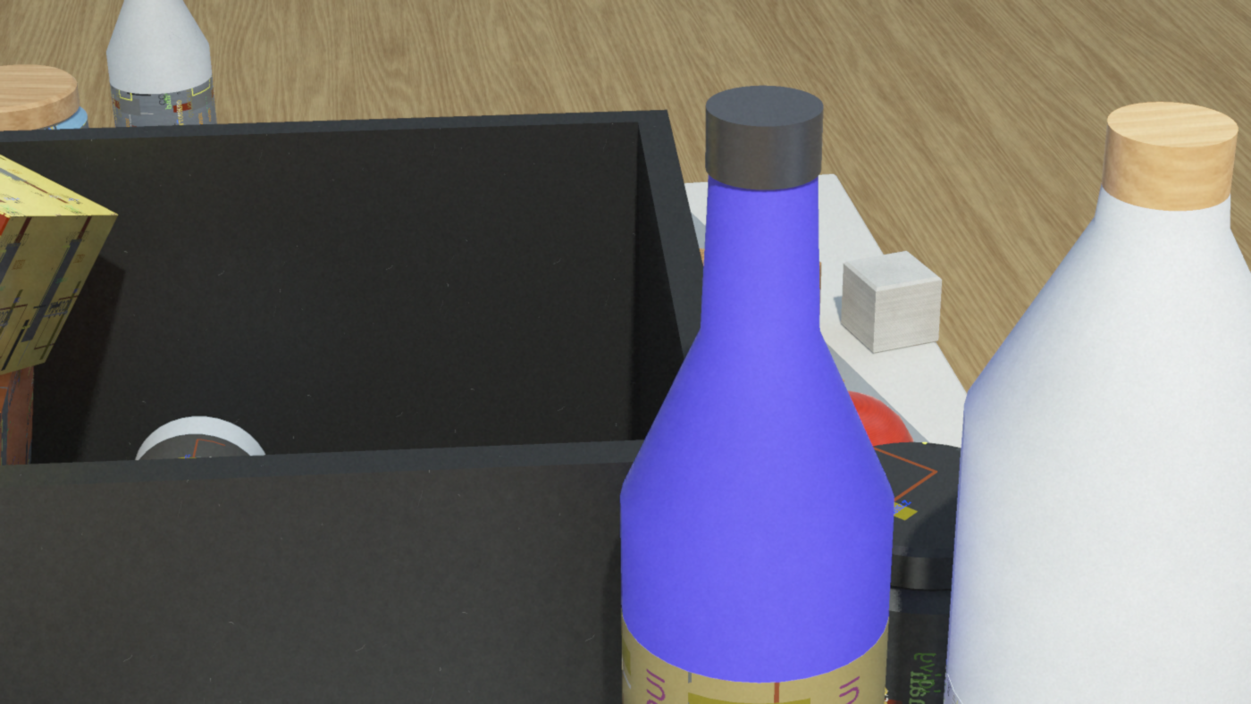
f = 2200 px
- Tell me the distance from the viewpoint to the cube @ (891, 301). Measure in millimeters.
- 1092 millimeters
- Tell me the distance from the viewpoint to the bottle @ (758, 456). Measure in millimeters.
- 576 millimeters
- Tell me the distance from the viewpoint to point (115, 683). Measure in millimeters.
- 684 millimeters
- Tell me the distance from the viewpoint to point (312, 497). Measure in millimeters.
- 659 millimeters
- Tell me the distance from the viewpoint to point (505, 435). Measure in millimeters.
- 980 millimeters
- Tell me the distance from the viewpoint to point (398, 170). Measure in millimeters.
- 920 millimeters
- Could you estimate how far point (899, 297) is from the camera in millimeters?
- 1092 millimeters
